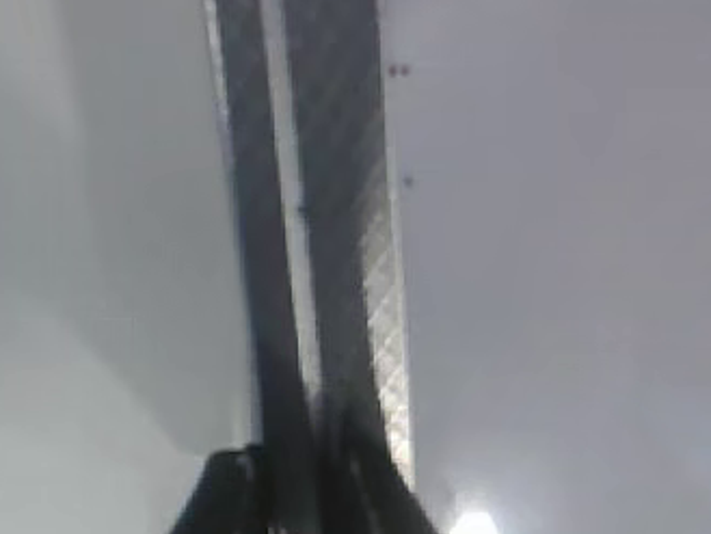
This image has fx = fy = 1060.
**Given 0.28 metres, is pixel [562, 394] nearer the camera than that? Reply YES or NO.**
YES

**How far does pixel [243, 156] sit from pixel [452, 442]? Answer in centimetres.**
5.1 centimetres

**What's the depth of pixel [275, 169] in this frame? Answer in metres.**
0.117 metres

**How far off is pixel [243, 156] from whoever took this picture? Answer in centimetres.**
11.8 centimetres

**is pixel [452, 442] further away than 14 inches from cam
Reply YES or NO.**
NO

